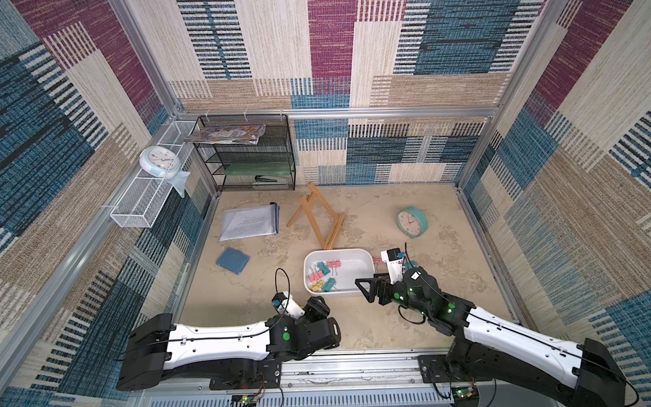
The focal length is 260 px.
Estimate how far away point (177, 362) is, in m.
0.43
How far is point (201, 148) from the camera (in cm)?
107.7
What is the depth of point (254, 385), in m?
0.72
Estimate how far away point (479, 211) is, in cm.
113.4
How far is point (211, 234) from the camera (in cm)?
106.5
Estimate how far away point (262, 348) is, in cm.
50.0
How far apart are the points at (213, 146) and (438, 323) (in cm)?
100.2
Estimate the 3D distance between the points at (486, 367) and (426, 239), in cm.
50.1
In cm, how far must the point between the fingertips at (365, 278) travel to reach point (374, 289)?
10.1
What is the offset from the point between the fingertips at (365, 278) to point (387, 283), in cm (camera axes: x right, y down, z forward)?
4.3, -1.6, -10.2
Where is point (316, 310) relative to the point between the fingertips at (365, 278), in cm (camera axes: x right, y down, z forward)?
-14.2, 5.8, -9.3
